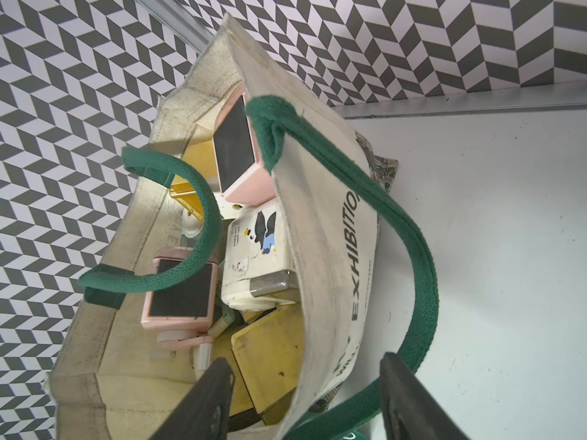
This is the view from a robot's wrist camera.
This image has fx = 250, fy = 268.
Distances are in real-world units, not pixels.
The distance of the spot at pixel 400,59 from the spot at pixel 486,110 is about 4 inches.
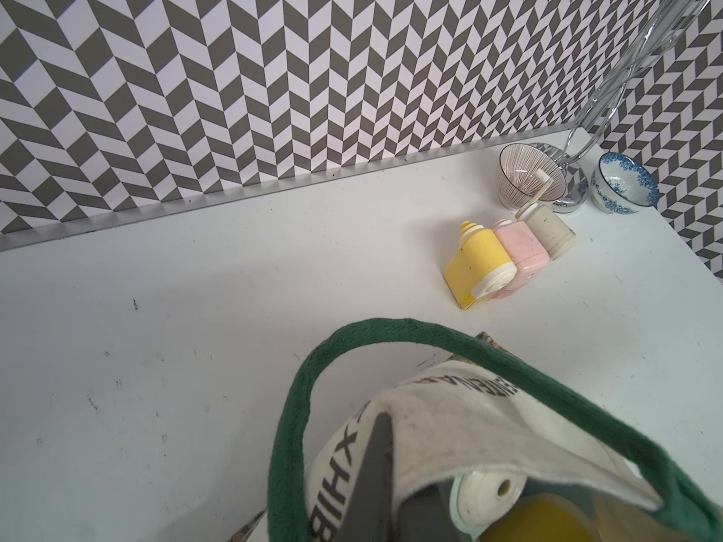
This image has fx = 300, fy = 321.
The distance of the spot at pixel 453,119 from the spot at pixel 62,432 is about 25 inches.
